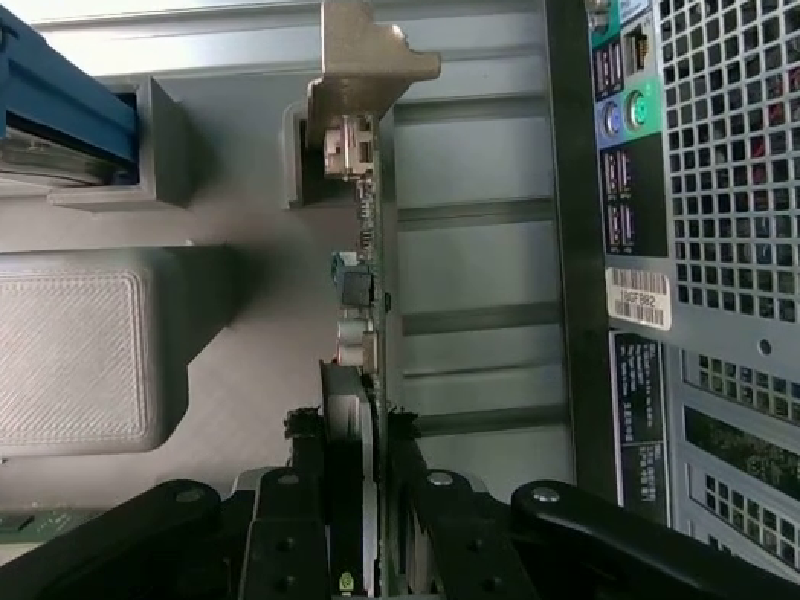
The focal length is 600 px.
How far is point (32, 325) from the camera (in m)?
0.081
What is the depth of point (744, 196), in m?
0.148
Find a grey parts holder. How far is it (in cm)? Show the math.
Position in the image: (87, 336)
Endpoints: (96, 251), (104, 452)
Apparent size = √((104 - 96)² + (452 - 251)²) = 201 px
Real size ≈ 2.8 cm
Distance = focal length × real size / apparent size = 600 × 2.8 / 201 = 8.4 cm
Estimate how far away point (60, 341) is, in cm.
8.1
